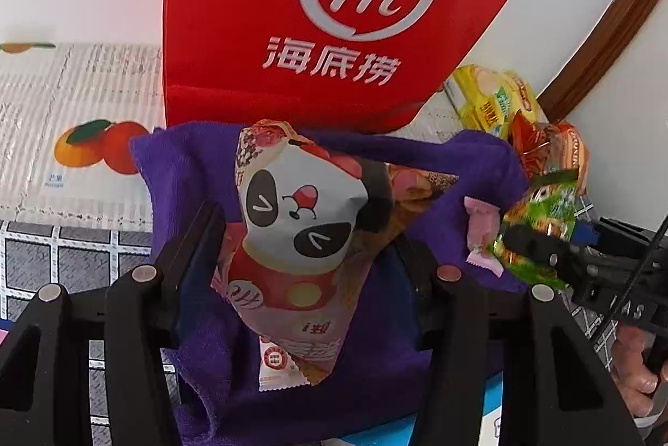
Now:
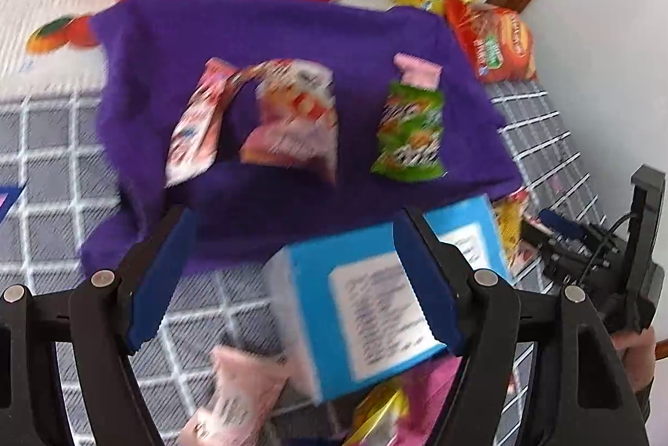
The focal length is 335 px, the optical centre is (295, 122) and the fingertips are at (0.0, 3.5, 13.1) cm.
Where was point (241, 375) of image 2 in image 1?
out of view
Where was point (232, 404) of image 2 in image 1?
out of view
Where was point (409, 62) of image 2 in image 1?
[478, 207]
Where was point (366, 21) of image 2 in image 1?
[440, 157]
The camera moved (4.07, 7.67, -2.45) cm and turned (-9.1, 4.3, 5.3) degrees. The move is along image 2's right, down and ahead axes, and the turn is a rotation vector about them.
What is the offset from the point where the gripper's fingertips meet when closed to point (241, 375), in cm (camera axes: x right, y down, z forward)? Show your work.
In image 1: out of view, so can't triangulate
Estimated depth ≈ 14.4 cm
Right of the camera ≈ -3.0 cm
Down from the camera ≈ 13.9 cm
From the fingertips = (right, down, depth) − fingertips = (-3.0, 13.9, 14.4) − (0.0, 3.5, 13.1) = (-3.0, 10.4, 1.3) cm
Between the fingers? no
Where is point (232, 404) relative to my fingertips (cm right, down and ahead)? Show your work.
In image 1: out of view, so can't triangulate
Estimated depth ≈ 12.5 cm
Right of the camera ≈ -3.3 cm
Down from the camera ≈ 14.6 cm
From the fingertips = (right, down, depth) − fingertips = (-3.3, 14.6, 12.5) − (0.0, 3.5, 13.1) = (-3.3, 11.1, -0.6) cm
Between the fingers? no
